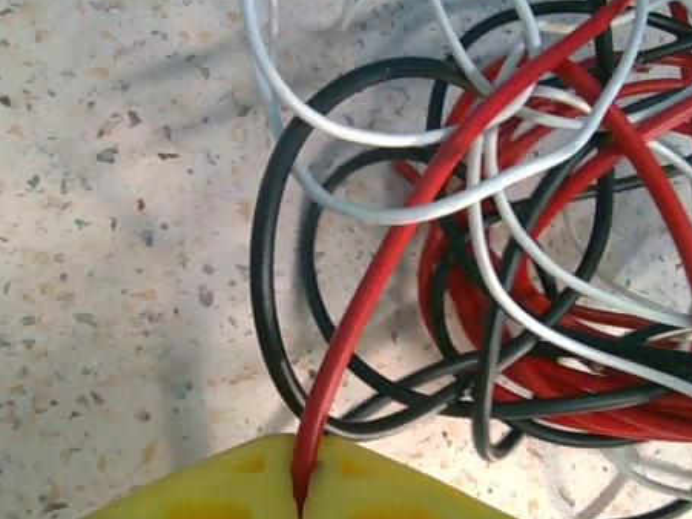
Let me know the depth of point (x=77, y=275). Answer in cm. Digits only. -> 10.8
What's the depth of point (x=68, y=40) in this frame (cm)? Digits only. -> 11.5
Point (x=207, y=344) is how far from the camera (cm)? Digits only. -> 11.7
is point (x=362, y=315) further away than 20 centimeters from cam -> No
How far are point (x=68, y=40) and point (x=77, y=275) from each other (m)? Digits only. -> 0.048
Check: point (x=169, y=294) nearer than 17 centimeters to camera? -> Yes
